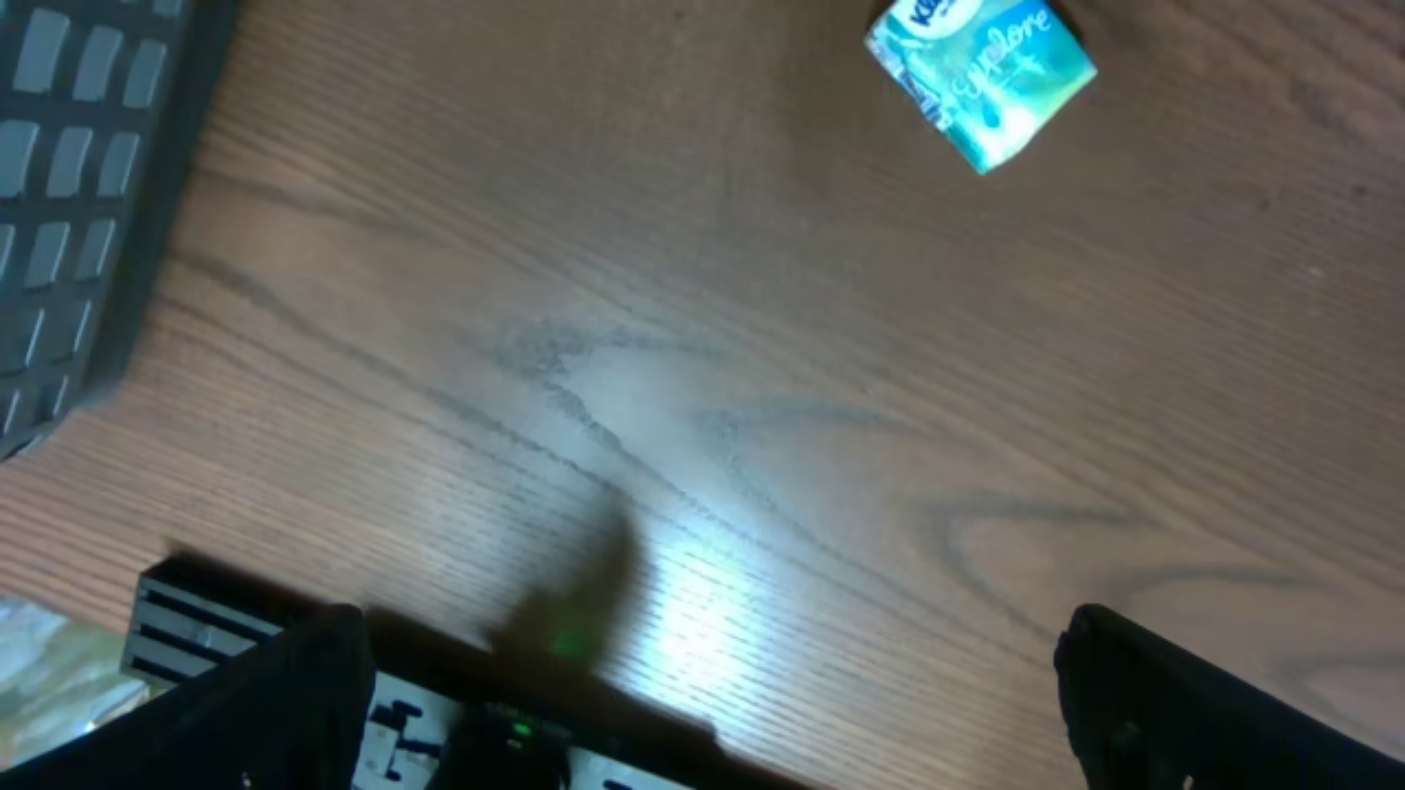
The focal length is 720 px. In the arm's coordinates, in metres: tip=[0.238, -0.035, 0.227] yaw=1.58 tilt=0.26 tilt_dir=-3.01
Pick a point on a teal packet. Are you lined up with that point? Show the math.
Teal packet: at (988, 62)
Spot straight below the gripper: (721, 366)
Error right in the picture ≈ 0.099 m
Error up in the picture ≈ 0.125 m
Picture right, in the arm's axes = (cos(yaw), sin(yaw)) = (cos(1.58), sin(1.58)) = (-0.009, 1.000)
Picture up, in the arm's axes = (-sin(yaw), cos(yaw)) = (-1.000, -0.009)
Move = error right × picture right + error up × picture up = 0.099 × (-0.009, 1.000) + 0.125 × (-1.000, -0.009) = (-0.126, 0.098) m
Goal = tip + move = (0.238, -0.035) + (-0.126, 0.098) = (0.112, 0.063) m
Length of the move = √((-0.126)² + 0.098²) = 0.160 m
Lined up (within 0.02 m)? 0.160 ≥ 0.02, so no
